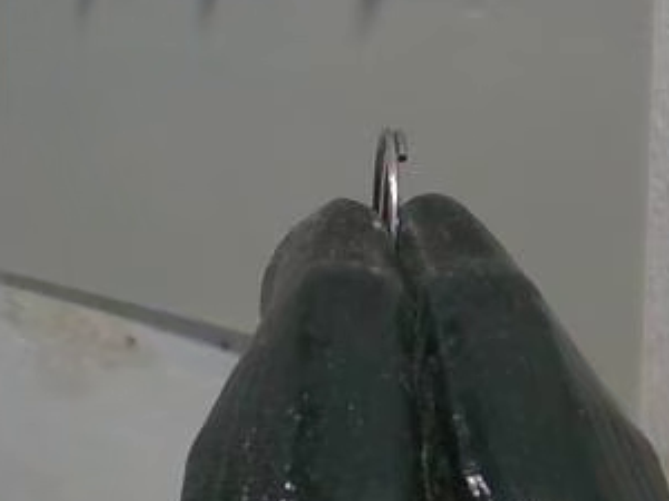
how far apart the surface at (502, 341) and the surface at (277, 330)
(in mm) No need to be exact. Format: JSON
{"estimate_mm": 17}
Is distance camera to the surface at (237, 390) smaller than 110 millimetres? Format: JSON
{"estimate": true}
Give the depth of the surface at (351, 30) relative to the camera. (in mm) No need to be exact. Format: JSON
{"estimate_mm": 268}
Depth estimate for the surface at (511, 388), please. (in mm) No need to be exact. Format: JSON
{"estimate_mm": 65}
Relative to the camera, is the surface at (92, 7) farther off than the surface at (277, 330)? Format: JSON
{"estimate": true}
